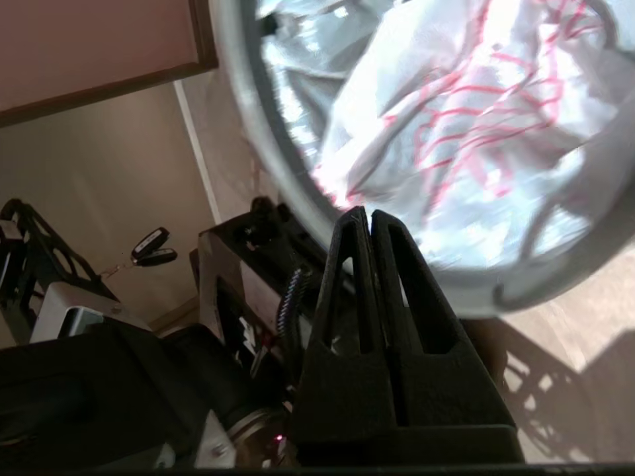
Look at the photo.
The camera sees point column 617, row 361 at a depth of 465 millimetres.
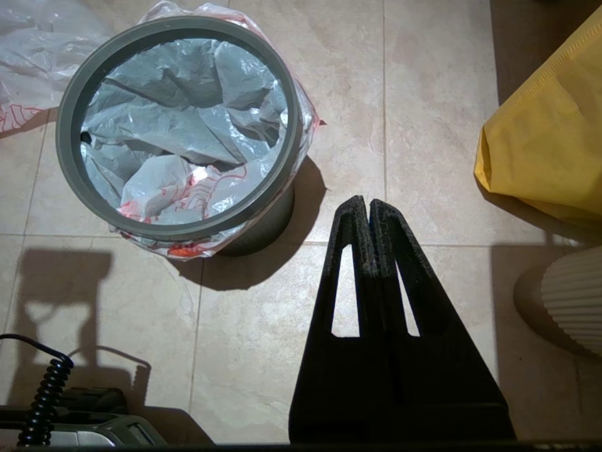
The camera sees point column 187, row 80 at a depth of 539 millimetres.
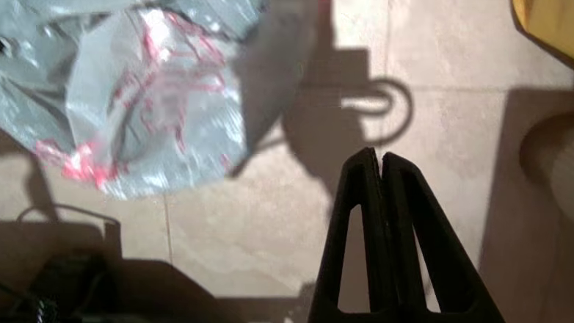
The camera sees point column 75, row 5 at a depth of 430 millimetres.
